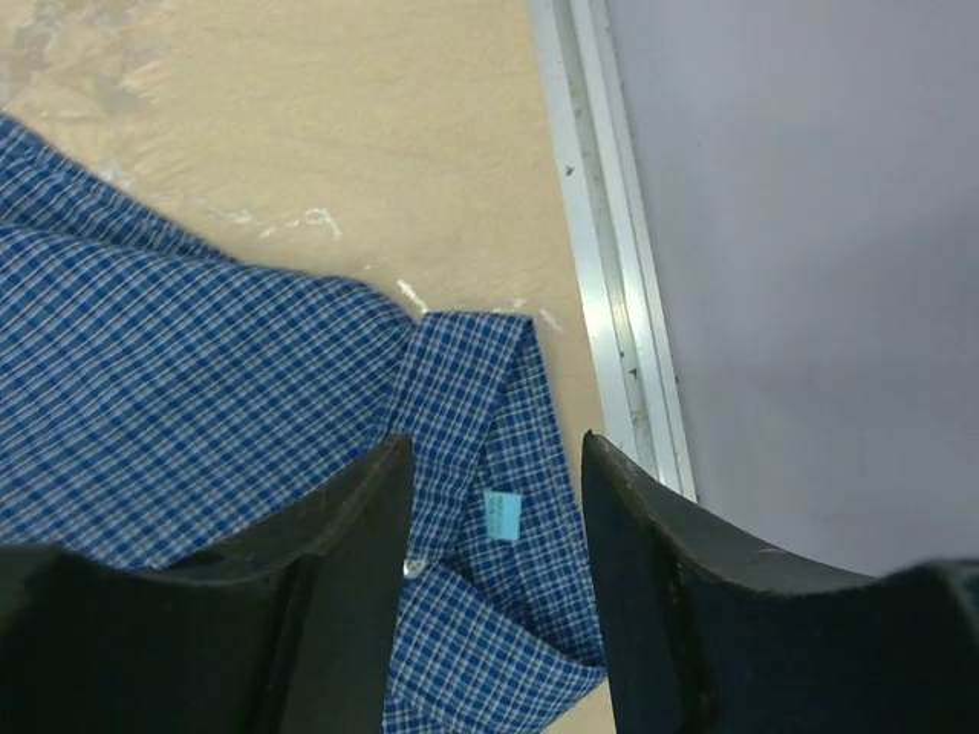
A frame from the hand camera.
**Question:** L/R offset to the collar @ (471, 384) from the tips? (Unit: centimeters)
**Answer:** left 1.1

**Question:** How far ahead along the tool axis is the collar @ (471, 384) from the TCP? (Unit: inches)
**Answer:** 3.0

